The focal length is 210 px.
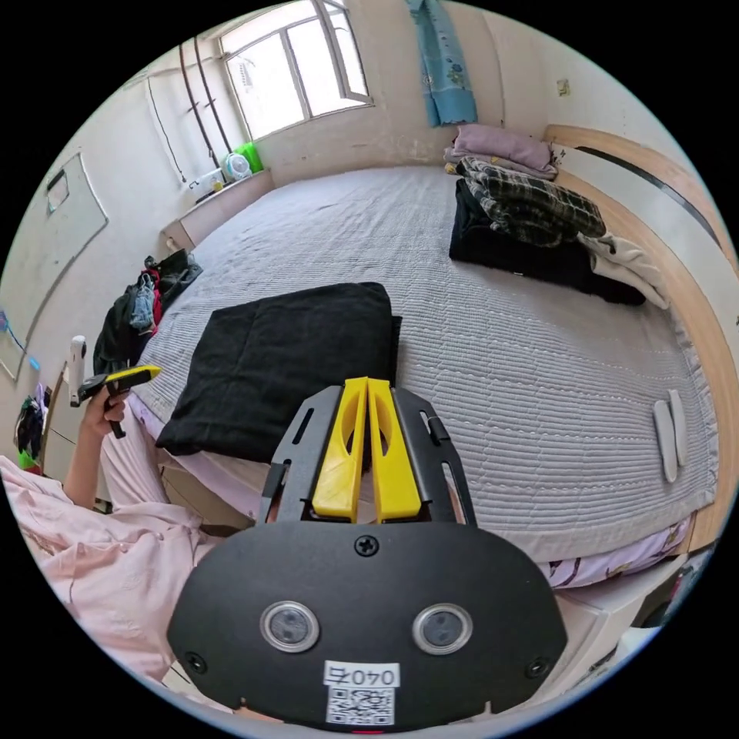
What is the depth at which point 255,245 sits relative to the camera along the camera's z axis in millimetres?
774

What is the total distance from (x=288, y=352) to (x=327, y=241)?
0.535 m

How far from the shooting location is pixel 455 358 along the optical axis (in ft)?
1.068

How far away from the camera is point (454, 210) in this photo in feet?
2.156

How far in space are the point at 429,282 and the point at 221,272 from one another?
2.709 feet

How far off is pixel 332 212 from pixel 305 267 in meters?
0.507

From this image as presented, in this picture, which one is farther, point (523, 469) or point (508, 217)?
point (508, 217)

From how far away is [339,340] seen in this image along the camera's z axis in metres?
0.299

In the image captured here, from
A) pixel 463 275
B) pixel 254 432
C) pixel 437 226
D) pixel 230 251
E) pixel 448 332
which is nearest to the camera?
pixel 254 432

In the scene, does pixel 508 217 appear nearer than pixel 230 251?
Yes

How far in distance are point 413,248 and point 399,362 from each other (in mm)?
392

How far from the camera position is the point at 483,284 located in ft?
1.353

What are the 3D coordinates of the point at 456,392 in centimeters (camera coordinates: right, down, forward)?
(12.6, 2.4, 29.5)

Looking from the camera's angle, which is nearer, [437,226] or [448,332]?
[448,332]

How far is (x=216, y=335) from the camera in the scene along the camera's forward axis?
0.392m

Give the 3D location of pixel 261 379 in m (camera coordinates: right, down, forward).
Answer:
(-0.169, 0.004, 0.312)

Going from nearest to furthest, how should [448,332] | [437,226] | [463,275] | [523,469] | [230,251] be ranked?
[523,469] → [448,332] → [463,275] → [437,226] → [230,251]

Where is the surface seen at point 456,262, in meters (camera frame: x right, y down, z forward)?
(0.218, -0.286, 0.469)

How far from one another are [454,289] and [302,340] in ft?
1.075

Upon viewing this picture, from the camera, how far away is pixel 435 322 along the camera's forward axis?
0.371 metres

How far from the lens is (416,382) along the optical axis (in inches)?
12.35

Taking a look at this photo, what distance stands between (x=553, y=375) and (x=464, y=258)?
13.59 inches

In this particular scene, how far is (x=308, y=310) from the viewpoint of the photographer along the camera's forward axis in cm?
33.7
